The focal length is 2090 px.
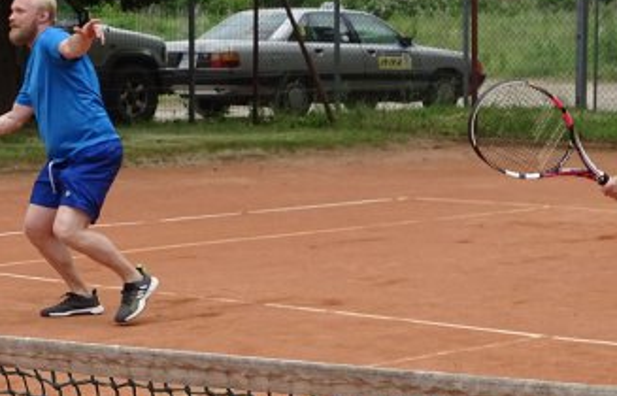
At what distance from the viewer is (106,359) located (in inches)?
172

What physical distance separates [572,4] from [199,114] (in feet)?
29.5

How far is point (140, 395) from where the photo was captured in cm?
818

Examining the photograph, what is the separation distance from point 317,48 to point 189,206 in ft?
28.5

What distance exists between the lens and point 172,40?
83.3 ft

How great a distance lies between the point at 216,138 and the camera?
20342 mm

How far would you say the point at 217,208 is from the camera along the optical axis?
15.7m

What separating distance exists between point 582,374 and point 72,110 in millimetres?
2792

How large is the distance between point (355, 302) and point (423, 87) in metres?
15.1

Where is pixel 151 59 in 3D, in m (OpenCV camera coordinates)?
(-1.75, -1.55, 23.39)

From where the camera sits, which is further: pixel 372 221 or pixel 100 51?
pixel 100 51

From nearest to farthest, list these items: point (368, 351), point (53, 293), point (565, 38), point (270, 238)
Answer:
point (368, 351) < point (53, 293) < point (270, 238) < point (565, 38)

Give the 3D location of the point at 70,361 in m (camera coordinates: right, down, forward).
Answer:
(-0.51, 0.35, 4.44)

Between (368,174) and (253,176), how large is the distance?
1045mm

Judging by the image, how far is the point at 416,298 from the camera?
10.7 m

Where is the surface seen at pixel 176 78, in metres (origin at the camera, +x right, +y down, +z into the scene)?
(-1.48, -1.34, 23.39)

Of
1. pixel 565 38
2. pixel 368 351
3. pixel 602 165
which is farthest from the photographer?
pixel 565 38

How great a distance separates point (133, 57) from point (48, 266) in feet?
36.8

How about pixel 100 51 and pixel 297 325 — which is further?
pixel 100 51

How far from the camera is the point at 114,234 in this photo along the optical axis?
45.7 feet

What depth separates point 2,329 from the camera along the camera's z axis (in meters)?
9.82

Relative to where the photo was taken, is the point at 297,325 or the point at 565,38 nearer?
the point at 297,325

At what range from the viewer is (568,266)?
39.4ft
